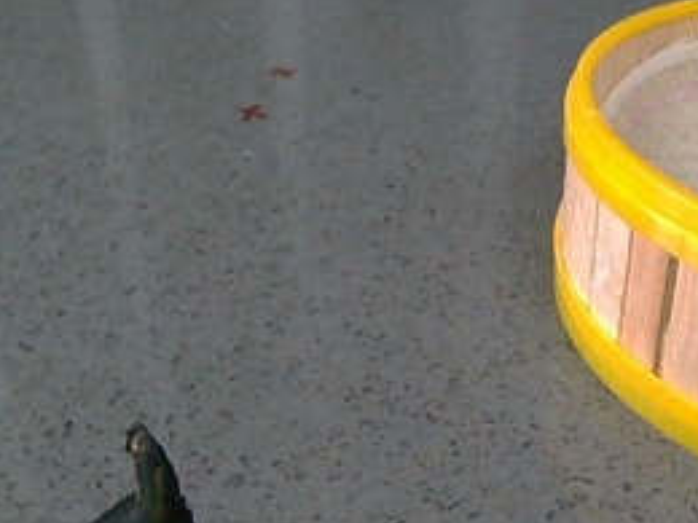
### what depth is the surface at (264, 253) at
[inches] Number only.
14.1

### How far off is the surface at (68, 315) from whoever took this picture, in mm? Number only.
332

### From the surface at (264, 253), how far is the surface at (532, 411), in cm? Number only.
11.7

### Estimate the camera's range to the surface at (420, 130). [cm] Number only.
44.1

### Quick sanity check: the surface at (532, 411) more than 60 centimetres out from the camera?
No

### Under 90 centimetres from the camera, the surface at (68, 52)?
Yes

